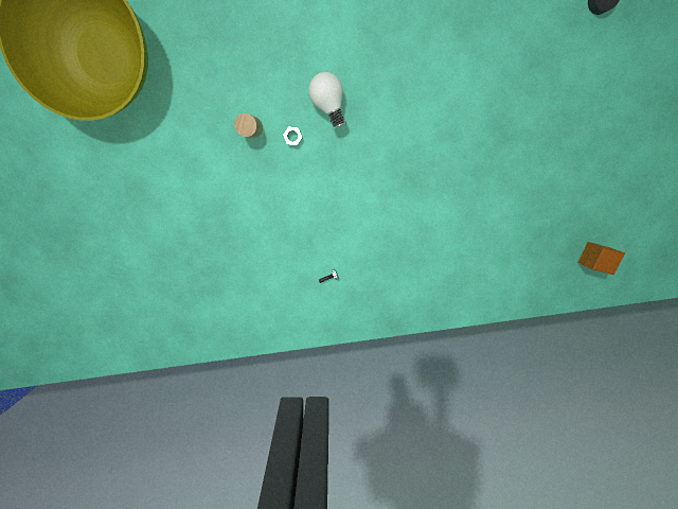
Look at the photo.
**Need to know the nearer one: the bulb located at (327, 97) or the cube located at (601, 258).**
The bulb is closer to the camera.

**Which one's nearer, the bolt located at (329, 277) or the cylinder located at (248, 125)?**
The cylinder, it seems.

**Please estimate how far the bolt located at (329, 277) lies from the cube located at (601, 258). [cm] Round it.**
Roughly 34cm in a straight line.

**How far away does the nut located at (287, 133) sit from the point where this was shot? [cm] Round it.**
Roughly 39cm.

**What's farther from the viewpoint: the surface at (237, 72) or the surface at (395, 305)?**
The surface at (395, 305) is deeper.

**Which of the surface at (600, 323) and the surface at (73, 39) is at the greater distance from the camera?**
The more distant is the surface at (600, 323).

